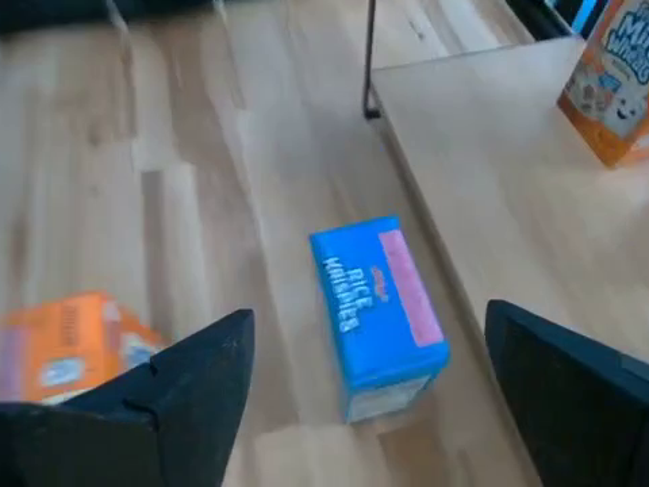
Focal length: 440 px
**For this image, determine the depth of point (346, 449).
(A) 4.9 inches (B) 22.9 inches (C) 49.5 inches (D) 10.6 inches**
D

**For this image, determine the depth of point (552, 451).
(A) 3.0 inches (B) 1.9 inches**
A

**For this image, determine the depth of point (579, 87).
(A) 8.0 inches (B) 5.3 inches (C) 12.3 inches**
C

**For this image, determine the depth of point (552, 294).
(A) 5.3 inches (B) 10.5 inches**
B

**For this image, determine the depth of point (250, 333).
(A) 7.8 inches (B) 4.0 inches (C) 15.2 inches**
B

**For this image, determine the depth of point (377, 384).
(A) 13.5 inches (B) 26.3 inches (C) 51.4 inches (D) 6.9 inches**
D

